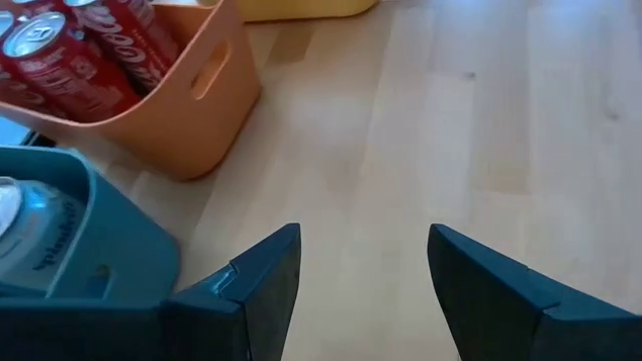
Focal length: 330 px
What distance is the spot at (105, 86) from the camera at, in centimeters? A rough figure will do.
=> It's roughly 31 centimeters from the lens.
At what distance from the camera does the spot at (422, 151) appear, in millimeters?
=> Around 296 millimeters.
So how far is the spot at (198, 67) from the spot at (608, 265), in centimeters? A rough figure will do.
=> Just about 33 centimeters.
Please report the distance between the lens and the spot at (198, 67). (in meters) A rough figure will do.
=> I'd estimate 0.25 meters.
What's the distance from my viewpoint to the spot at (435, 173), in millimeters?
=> Maybe 284 millimeters.
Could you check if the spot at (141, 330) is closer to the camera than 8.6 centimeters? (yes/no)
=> yes
